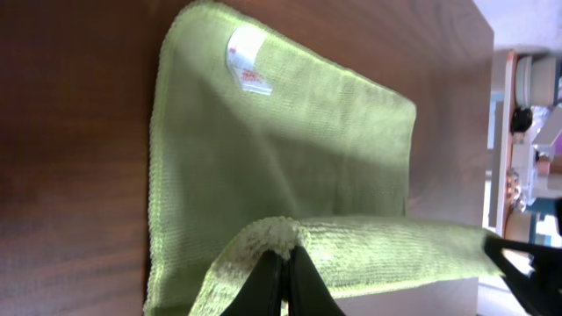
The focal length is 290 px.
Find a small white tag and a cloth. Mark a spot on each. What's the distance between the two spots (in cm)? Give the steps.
Small white tag: at (248, 38), depth ≈ 16.4 cm
Cloth: at (295, 154), depth ≈ 20.3 cm
Difference in the image plane ≈ 7.2 cm
Depth difference = 20.3 - 16.4 = 3.9 cm
Distance = √(difference in the image plane² + depth difference²) = √(7.2² + 3.9²) = 8.2 cm
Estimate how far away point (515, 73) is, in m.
0.992
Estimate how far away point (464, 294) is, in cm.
66.9
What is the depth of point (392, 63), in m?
0.307
